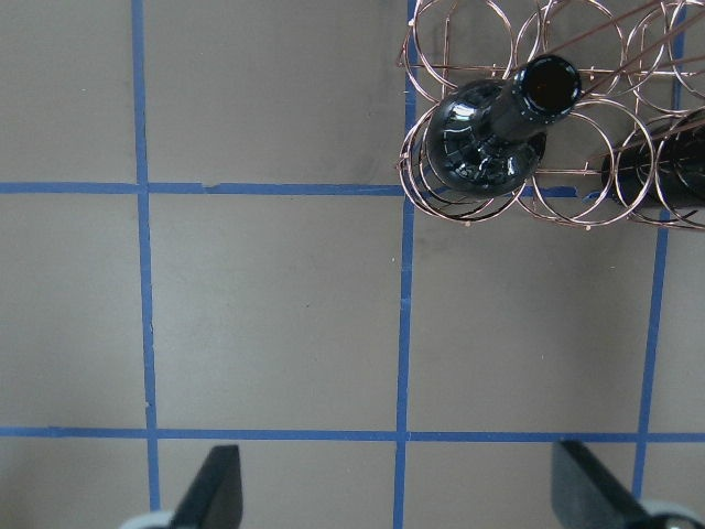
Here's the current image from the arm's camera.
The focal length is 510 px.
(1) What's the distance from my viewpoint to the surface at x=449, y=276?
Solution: It's roughly 47.7 centimetres from the lens.
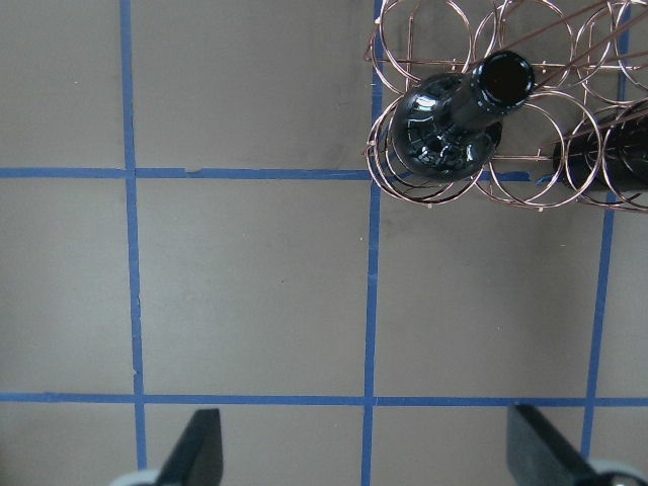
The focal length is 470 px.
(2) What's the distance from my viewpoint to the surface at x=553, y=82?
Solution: It's roughly 45.1 centimetres from the lens.
